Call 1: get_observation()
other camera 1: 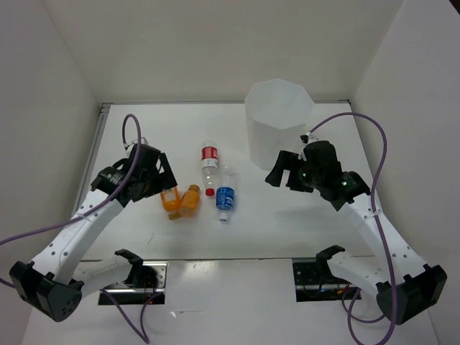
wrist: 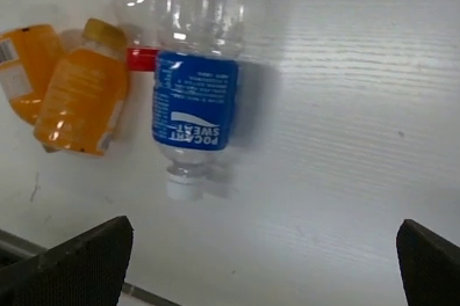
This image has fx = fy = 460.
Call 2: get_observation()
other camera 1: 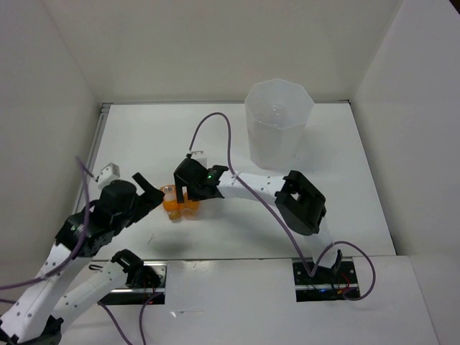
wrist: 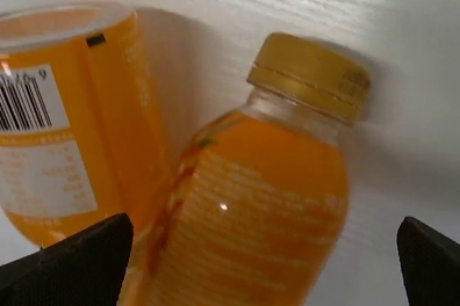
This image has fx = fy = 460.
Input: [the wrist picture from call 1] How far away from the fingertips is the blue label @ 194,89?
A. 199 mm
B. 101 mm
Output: A
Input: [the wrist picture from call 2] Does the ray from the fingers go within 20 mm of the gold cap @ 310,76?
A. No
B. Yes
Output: A
